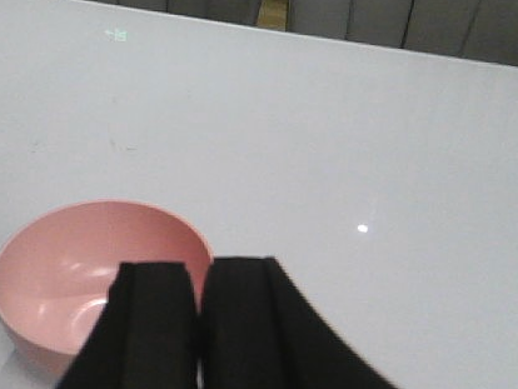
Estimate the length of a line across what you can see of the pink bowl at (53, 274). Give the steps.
Physical size ≈ 13.0 cm
Edges: (2, 319), (187, 222)
Size in the image = √((187 - 2)² + (319 - 222)²) = 209 px
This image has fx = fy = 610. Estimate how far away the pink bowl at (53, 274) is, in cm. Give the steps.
Depth = focal length · physical size / size in the image = 610 · 13.0 / 209 = 37.9 cm
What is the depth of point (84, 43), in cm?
83.1
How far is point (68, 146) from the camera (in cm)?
59.7
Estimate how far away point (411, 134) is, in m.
0.656
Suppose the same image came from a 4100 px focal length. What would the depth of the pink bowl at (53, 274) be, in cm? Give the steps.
Depth = focal length · physical size / size in the image = 4100 · 13.0 / 209 = 255.0 cm
